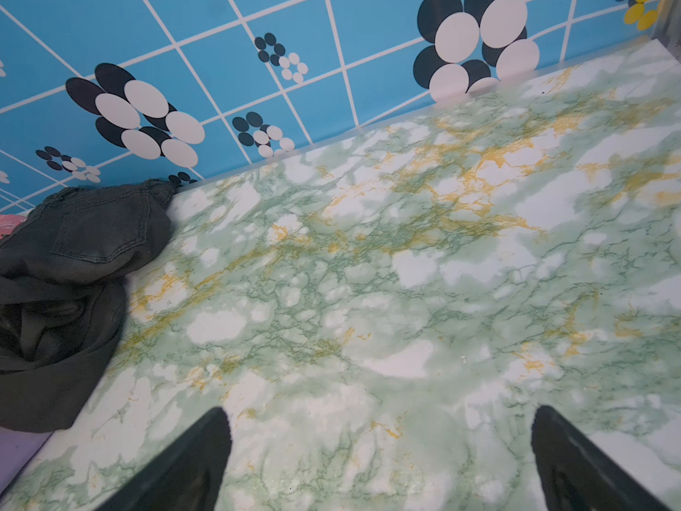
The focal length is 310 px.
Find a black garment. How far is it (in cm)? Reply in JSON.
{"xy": [39, 300], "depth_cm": 38.4}
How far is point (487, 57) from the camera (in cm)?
41.6
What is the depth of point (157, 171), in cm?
56.2
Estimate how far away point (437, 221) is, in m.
0.334
